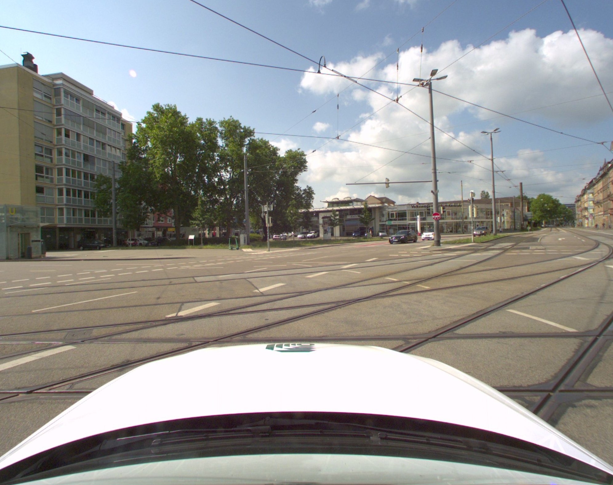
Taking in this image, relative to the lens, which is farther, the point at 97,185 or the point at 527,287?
the point at 97,185

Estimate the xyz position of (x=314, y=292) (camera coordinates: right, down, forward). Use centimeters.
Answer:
(17, 122, 755)

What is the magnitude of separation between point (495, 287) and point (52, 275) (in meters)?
16.1

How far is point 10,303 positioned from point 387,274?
10.7m

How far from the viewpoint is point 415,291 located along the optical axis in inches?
292

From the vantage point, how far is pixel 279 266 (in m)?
13.7

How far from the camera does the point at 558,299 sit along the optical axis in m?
6.32

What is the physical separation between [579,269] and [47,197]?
51.7 metres

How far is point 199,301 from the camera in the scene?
22.1 ft

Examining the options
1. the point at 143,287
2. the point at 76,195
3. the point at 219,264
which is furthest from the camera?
the point at 76,195

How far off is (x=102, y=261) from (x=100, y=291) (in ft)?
47.3

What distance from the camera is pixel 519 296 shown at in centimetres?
678

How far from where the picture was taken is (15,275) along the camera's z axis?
12.6 meters

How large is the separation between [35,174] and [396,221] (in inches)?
2660

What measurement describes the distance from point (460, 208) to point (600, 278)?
72833 millimetres

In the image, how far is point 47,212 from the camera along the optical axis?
123 feet

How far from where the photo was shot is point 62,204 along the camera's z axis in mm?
38120

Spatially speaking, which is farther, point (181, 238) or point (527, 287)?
point (181, 238)

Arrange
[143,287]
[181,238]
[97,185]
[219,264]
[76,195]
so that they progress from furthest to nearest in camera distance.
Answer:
[181,238]
[76,195]
[97,185]
[219,264]
[143,287]

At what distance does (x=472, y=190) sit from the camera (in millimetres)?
28649

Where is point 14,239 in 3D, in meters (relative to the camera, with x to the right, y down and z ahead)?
(-23.03, -0.22, 21.90)

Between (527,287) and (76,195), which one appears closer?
(527,287)

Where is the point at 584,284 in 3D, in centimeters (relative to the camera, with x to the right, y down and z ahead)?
(680, 101, 790)
